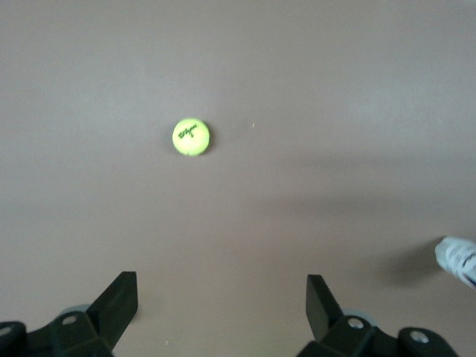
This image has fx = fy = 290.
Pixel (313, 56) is 0 cm above the table.
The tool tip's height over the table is 44 cm.
